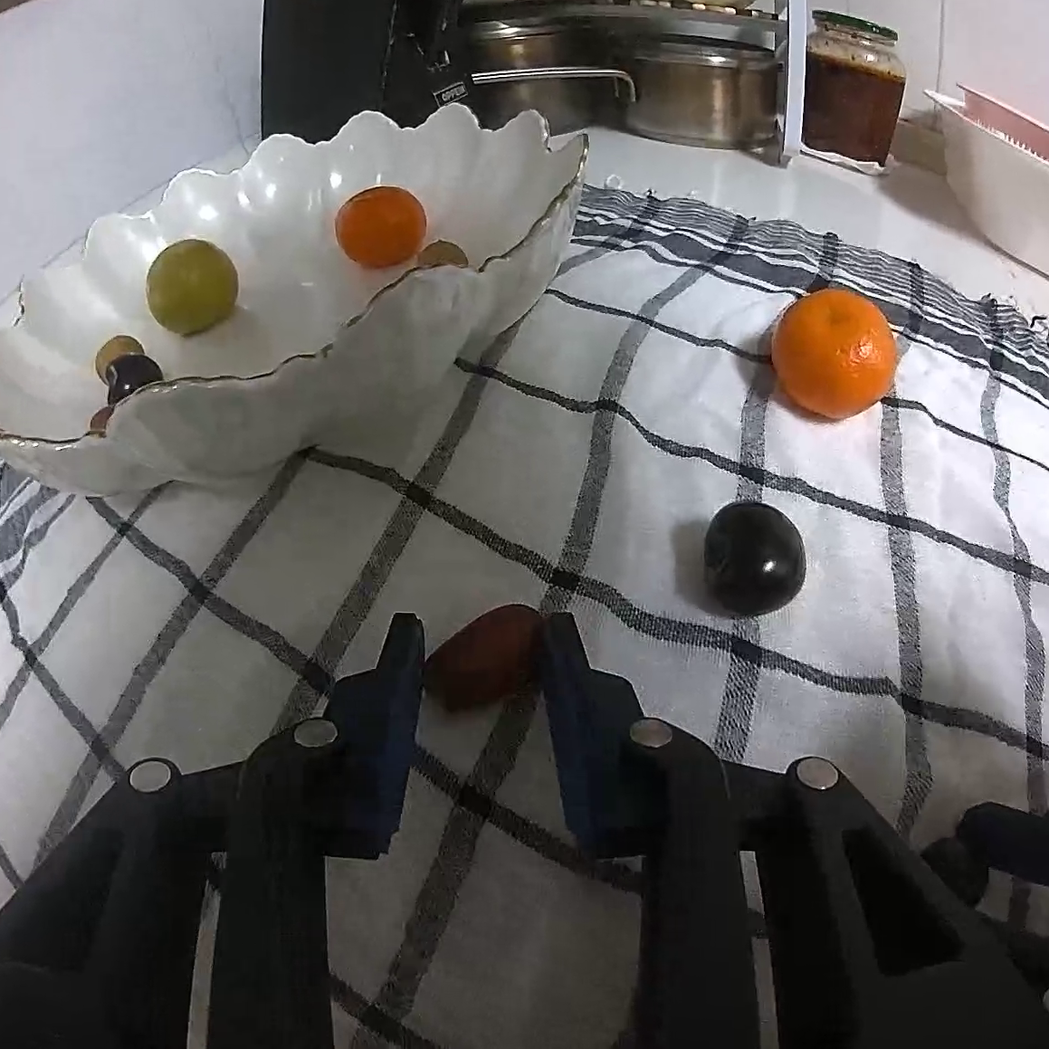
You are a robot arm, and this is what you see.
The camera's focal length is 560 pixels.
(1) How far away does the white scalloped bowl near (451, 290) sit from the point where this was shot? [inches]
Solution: 5.0 in
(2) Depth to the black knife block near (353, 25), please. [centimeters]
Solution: 24.1 cm
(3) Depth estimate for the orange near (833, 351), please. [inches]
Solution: 5.8 in
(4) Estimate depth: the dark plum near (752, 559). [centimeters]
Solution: 11.7 cm
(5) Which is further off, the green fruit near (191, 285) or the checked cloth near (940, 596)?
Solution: the green fruit
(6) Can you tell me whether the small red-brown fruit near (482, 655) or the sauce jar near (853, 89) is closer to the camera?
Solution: the small red-brown fruit
